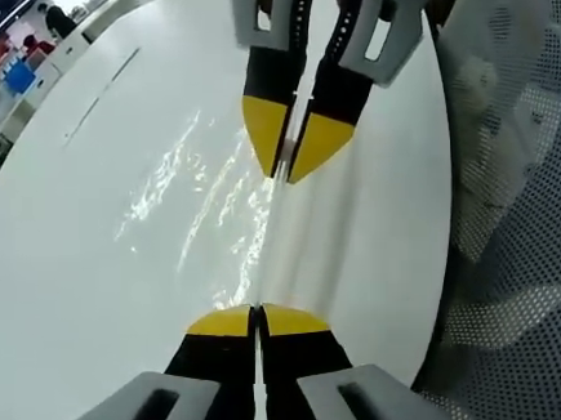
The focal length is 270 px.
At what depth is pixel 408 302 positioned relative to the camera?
0.152 meters

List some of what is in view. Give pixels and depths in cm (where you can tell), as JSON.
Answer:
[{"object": "white table", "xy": [76, 255], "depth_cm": 25.3}, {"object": "clear plastic zip bag", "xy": [218, 210]}]

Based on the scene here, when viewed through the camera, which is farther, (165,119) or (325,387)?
(165,119)

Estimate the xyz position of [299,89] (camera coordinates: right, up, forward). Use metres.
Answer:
(0.022, 0.121, 0.257)

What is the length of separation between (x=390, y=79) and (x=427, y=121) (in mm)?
124

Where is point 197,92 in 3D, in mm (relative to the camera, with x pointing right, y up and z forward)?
(-103, 148, 311)

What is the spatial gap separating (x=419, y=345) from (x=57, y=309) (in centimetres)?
35.7

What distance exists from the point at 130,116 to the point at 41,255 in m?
0.253

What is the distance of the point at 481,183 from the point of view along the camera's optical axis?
15.7cm

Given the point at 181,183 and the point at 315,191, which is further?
the point at 181,183

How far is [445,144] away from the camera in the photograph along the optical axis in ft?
0.608

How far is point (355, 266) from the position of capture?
17.2cm

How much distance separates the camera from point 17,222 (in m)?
0.352

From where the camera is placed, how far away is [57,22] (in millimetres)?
1998

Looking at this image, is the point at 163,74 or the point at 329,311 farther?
the point at 163,74

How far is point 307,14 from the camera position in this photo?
0.320ft

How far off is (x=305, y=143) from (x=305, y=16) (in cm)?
6.1

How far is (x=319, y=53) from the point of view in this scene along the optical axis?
0.277m
